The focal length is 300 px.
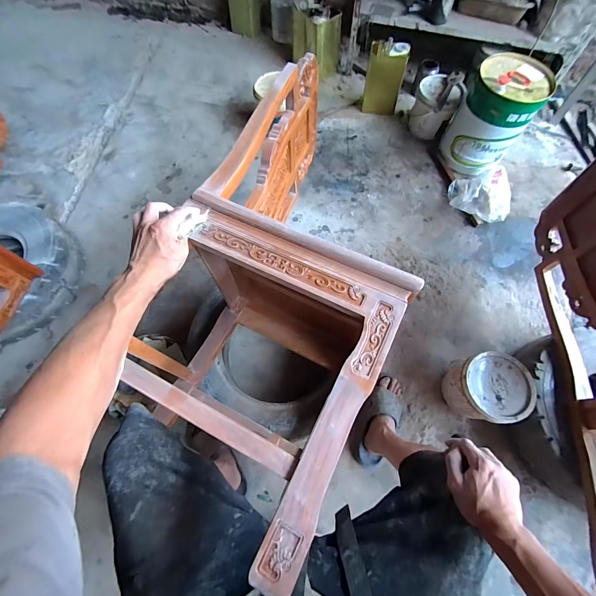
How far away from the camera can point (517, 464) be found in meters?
0.883

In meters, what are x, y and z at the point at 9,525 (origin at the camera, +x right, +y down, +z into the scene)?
(-0.195, 0.154, 0.203)

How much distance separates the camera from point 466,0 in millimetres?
1222

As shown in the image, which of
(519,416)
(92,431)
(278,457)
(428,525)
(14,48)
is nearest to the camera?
(92,431)

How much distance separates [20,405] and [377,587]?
501 millimetres

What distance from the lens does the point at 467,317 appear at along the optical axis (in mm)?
1074

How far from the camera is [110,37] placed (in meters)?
1.644

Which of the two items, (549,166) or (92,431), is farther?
(549,166)

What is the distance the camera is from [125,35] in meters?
1.670

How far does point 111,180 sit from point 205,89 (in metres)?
0.670

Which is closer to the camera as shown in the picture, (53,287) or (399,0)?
(53,287)

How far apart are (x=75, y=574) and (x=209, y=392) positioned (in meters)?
0.587

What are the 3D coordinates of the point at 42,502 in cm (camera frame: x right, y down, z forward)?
(-19.0, 15.2, 22.3)

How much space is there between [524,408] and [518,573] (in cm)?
54.8

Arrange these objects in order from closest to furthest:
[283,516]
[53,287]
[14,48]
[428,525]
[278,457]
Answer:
[283,516] < [278,457] < [428,525] < [53,287] < [14,48]

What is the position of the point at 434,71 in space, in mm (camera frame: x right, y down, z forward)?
(622, -1037, 1373)

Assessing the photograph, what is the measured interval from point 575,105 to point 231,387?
1881 mm

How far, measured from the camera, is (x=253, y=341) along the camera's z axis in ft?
3.395

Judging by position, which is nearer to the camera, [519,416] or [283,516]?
[283,516]

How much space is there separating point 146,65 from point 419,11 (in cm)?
133.1

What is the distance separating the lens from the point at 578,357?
0.818 meters

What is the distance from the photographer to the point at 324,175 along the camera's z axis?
1314mm

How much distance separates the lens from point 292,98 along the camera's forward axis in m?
0.751
